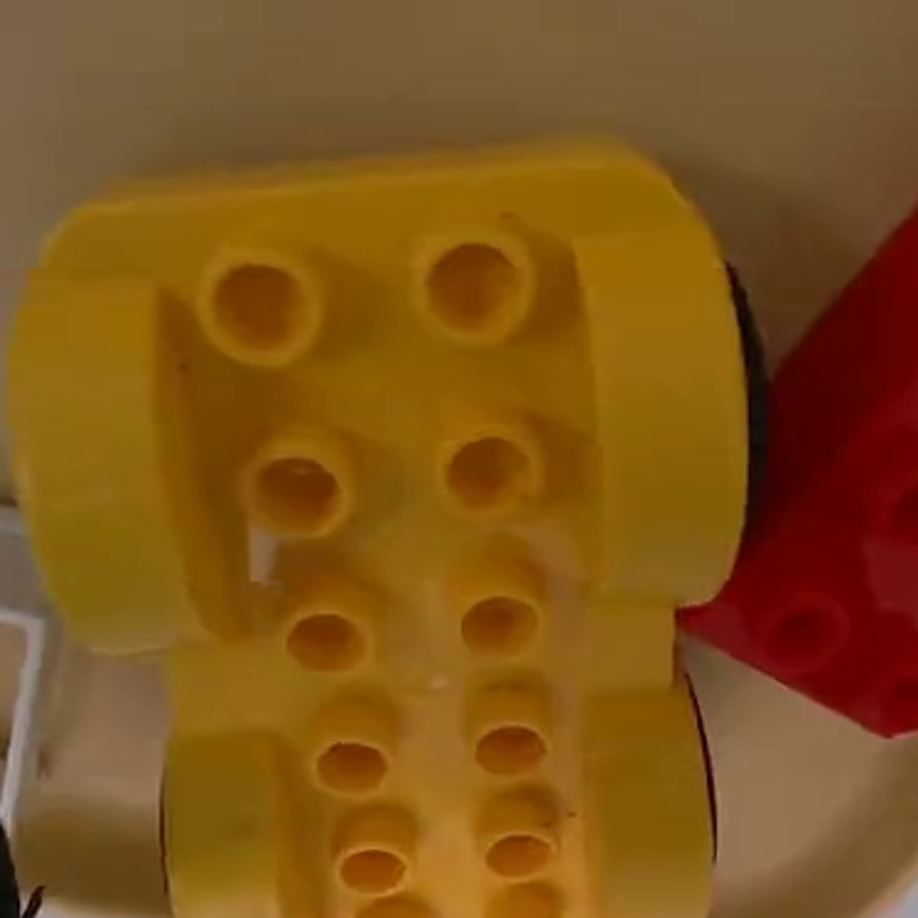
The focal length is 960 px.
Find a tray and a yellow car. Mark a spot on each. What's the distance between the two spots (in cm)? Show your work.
Tray: pixel (364, 38), depth: about 8.4 cm
Yellow car: pixel (401, 433), depth: about 7.8 cm
Gap across the image: about 3.6 cm
Depth gap = 8.4 - 7.8 = 0.6 cm
Straight-line distance = sqrt(gap across the image^2 + depth gap^2) = sqrt(3.6^2 + 0.6^2) = 3.6 cm
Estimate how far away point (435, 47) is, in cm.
8.5
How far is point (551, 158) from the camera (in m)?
0.076
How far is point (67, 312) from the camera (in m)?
0.070
